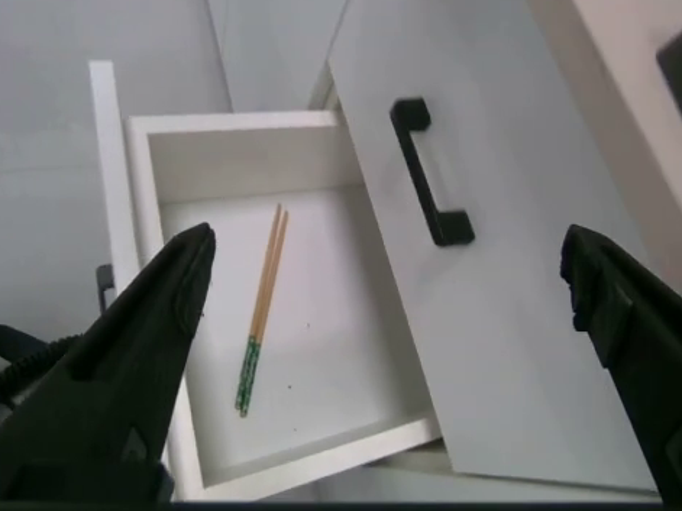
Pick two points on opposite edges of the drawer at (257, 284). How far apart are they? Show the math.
Real size ≈ 31.7 cm
Edge pixels: (208, 115), (313, 479)
Size in pixels = √((313 − 208)² + (479 − 115)²) = 379 px
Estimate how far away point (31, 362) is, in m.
0.54
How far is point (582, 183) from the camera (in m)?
0.20
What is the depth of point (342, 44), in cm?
40.2
